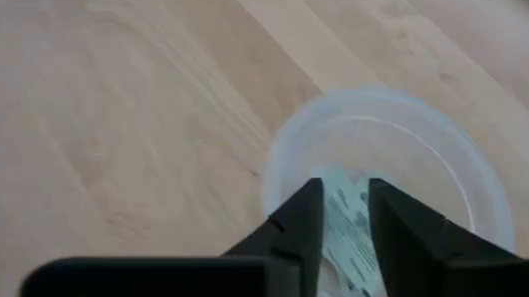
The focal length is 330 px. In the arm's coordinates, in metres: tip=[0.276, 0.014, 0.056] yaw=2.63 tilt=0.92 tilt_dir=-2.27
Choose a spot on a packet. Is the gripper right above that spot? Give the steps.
Packet: pixel (348, 226)
Where the gripper would land: (298, 239)
Error right in the picture: about 0.024 m
Error up in the picture: about 0.006 m
Picture right, in the arm's axes = (cos(yaw), sin(yaw)) = (cos(2.63), sin(2.63)) = (-0.872, 0.490)
Picture up, in the arm's axes = (-sin(yaw), cos(yaw)) = (-0.490, -0.872)
Move = error right * picture right + error up * picture up = 0.024 * (-0.872, 0.490) + 0.006 * (-0.490, -0.872) = (-0.024, 0.007) m
Goal = tip + move = (0.276, 0.014) + (-0.024, 0.007) = (0.252, 0.021) m
Length of the move = sqrt((-0.024)^2 + 0.007^2) = 0.025 m
Lined up (within 0.02 m)? 0.025 >= 0.02, so no
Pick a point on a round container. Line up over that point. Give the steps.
Round container: pixel (392, 124)
Where the gripper would land: (298, 239)
Error right in the picture: about 0.062 m
Error up in the picture: about 0.079 m
Picture right, in the arm's axes = (cos(yaw), sin(yaw)) = (cos(2.63), sin(2.63)) = (-0.872, 0.490)
Picture up, in the arm's axes = (-sin(yaw), cos(yaw)) = (-0.490, -0.872)
Move = error right * picture right + error up * picture up = 0.062 * (-0.872, 0.490) + 0.079 * (-0.490, -0.872) = (-0.093, -0.039) m
Goal = tip + move = (0.276, 0.014) + (-0.093, -0.039) = (0.183, -0.025) m
Length of the move = sqrt((-0.093)^2 + (-0.039)^2) = 0.101 m
Lined up before moving (within 0.02 m)? 0.101 >= 0.02, so no
